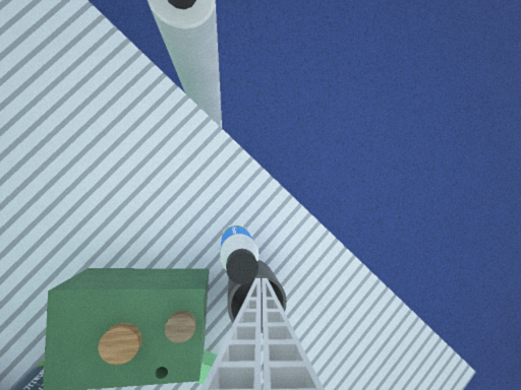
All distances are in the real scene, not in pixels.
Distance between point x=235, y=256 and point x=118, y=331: 16 cm
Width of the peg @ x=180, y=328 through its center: 3 cm
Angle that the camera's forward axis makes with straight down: 9 degrees
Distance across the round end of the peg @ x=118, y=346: 4 cm
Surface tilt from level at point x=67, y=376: 0 degrees
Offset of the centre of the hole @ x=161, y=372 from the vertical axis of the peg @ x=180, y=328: 6 cm
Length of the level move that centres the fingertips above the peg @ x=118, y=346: 17 cm
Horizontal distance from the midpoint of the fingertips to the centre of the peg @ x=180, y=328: 12 cm
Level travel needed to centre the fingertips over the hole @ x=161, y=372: 17 cm
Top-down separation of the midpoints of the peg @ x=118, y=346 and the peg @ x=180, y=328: 6 cm
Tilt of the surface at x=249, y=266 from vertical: 90 degrees
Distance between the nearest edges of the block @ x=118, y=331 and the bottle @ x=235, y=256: 4 cm
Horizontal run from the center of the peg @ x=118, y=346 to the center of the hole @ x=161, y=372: 6 cm
